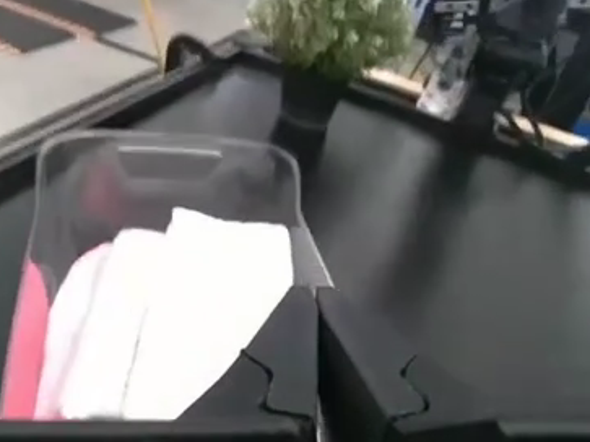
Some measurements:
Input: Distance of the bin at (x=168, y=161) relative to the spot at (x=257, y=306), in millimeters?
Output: 129 mm.
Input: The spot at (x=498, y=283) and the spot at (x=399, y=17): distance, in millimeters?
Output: 286 mm.
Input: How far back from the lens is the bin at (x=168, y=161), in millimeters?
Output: 369 mm.
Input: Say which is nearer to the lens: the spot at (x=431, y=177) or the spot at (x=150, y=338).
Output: The spot at (x=150, y=338).
